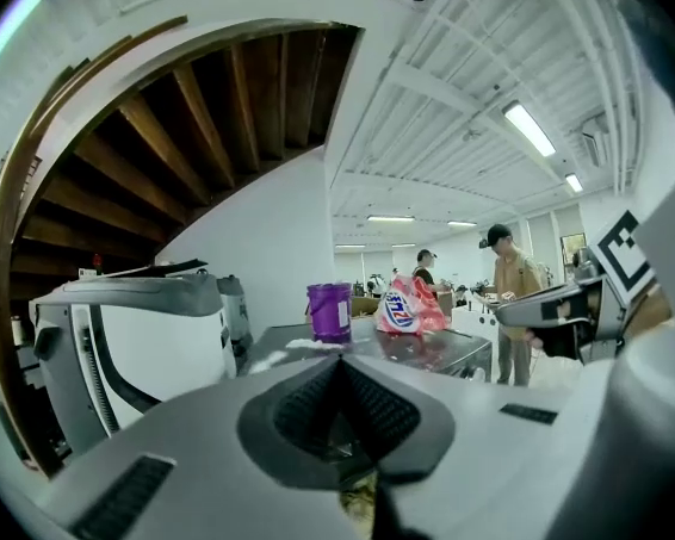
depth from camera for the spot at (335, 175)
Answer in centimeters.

Around 213.4 cm.

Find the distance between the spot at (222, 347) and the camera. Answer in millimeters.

Around 504 mm.

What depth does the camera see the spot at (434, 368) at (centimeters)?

Around 29.3 cm.

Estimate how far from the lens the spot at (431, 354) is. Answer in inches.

Around 14.1 in.

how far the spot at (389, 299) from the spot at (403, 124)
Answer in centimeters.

Around 195.1 cm.

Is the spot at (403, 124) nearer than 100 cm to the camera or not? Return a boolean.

False

